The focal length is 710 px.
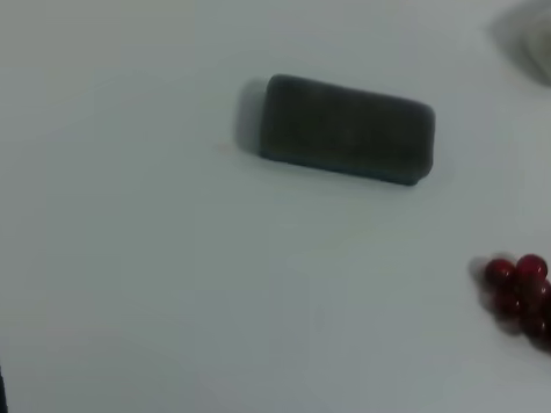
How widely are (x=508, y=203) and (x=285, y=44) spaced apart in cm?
18.6

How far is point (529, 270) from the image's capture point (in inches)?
17.32

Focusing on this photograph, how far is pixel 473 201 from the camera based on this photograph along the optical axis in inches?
18.67

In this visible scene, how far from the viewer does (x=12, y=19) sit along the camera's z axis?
1.536ft

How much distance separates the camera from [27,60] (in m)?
0.461

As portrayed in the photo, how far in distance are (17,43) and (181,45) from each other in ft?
0.346

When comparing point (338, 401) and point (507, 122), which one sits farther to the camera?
point (507, 122)

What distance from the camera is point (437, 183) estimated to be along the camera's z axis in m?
0.475

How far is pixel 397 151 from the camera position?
0.455 meters

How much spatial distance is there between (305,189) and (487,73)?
0.163m

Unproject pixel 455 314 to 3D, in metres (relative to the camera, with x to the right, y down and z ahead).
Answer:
(0.113, 0.068, 0.448)

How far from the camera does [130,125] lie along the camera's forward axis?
0.457 m

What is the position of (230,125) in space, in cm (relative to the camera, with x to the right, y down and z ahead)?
(-3.0, -5.3, 46.7)

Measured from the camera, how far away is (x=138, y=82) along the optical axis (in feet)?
1.532

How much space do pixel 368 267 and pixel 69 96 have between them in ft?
0.726

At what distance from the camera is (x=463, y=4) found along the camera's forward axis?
1.714ft

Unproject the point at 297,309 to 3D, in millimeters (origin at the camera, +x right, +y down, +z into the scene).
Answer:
(14, 63, 435)

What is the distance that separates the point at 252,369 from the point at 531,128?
0.257 m

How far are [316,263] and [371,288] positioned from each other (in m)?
0.038

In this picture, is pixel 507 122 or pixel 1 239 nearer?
pixel 1 239
